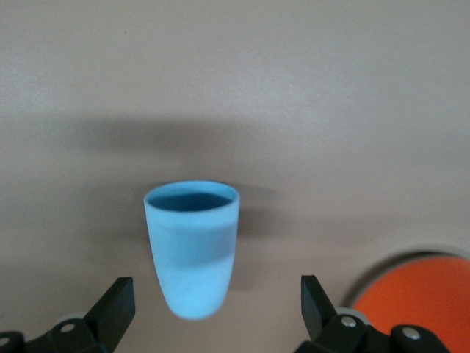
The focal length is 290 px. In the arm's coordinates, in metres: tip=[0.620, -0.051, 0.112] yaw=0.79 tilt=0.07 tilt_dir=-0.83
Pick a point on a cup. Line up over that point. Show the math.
Cup: at (192, 247)
Spot straight below the gripper: (222, 239)
Offset right in the picture ≈ -0.022 m
Offset up in the picture ≈ -0.003 m
Picture right, in the arm's axes = (cos(yaw), sin(yaw)) = (cos(0.79), sin(0.79)) = (0.704, 0.710)
Picture up, in the arm's axes = (-sin(yaw), cos(yaw)) = (-0.710, 0.704)
Move = offset right × picture right + offset up × picture up = -0.022 × (0.704, 0.710) + (-0.003) × (-0.710, 0.704) = (-0.013, -0.018) m
Goal = tip + move = (0.620, -0.051) + (-0.013, -0.018) = (0.607, -0.069) m
Length of the move = √((-0.013)² + (-0.018)²) = 0.022 m
Lined up already (within 0.02 m)? 0.022 ≥ 0.02, so no
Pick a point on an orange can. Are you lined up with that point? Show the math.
Orange can: at (416, 287)
Spot straight below the gripper: (222, 239)
Offset right in the picture ≈ 0.168 m
Offset up in the picture ≈ -0.053 m
Picture right, in the arm's axes = (cos(yaw), sin(yaw)) = (cos(0.79), sin(0.79)) = (0.704, 0.710)
Picture up, in the arm's axes = (-sin(yaw), cos(yaw)) = (-0.710, 0.704)
Move = offset right × picture right + offset up × picture up = 0.168 × (0.704, 0.710) + (-0.053) × (-0.710, 0.704) = (0.156, 0.082) m
Goal = tip + move = (0.620, -0.051) + (0.156, 0.082) = (0.776, 0.031) m
Length of the move = √(0.156² + 0.082²) = 0.176 m
Lined up (within 0.02 m)? 0.176 ≥ 0.02, so no
